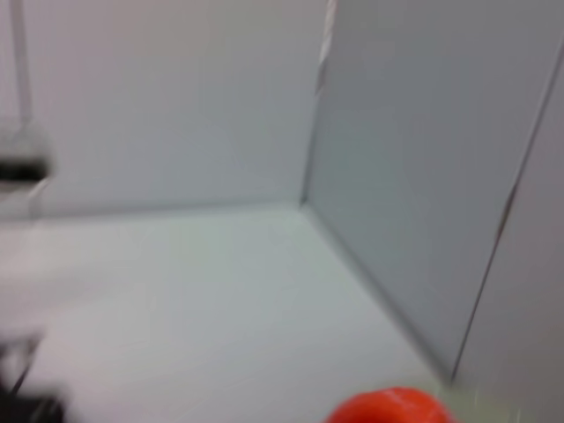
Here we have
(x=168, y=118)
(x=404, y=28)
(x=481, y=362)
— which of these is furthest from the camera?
(x=168, y=118)

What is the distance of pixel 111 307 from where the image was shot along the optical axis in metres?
0.607

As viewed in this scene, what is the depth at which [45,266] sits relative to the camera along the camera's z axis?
26.05 inches

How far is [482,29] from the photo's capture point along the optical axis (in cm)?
49.1

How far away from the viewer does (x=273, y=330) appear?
60.4 centimetres

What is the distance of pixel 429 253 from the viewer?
0.582 m

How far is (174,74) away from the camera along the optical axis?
721 millimetres

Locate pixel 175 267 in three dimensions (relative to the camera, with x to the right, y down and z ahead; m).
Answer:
(-0.145, 0.071, 0.693)

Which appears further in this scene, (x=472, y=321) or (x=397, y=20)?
(x=397, y=20)

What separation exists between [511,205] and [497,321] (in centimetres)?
10.9

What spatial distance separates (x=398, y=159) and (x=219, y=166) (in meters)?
0.295

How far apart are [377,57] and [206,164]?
0.973ft

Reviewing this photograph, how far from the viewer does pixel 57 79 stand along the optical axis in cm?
67.5

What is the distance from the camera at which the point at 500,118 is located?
0.477 meters

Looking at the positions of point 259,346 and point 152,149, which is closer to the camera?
point 259,346

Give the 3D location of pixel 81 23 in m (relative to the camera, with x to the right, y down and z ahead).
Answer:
(-0.250, -0.230, 0.654)

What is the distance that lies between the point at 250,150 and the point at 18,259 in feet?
1.142

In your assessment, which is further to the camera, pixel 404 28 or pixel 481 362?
pixel 404 28

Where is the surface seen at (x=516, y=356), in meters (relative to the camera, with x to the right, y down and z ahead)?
(0.202, 0.127, 0.476)

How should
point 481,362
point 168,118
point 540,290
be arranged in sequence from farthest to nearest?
point 168,118
point 481,362
point 540,290

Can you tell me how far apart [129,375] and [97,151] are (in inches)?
13.36

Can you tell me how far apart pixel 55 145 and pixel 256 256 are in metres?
0.305

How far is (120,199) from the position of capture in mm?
776
